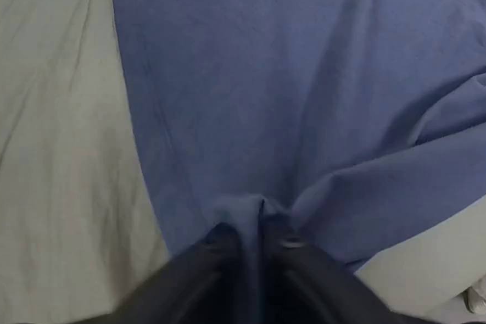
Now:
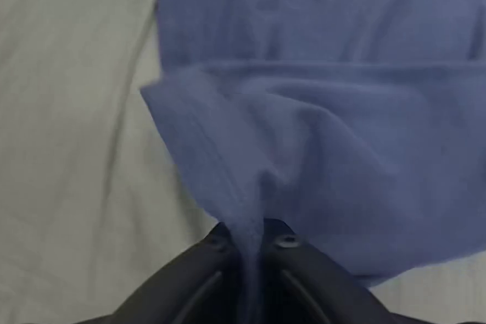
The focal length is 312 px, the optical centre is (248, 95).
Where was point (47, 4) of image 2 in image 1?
out of view
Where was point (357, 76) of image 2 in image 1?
out of view
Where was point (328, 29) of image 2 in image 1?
out of view
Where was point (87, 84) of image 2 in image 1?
[59, 2]
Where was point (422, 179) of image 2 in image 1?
[327, 31]
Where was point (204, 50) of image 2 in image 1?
out of view
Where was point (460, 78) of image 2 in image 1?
out of view
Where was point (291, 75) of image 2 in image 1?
out of view
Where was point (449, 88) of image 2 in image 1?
out of view
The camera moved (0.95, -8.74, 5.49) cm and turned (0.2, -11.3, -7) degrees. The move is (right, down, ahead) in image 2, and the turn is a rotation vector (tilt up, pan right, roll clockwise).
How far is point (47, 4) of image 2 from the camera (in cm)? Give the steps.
Match in image 1: out of view, so can't triangulate
Depth ≈ 24.9 cm
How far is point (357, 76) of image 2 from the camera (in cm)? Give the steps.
Match in image 1: out of view, so can't triangulate
Depth ≈ 20.5 cm
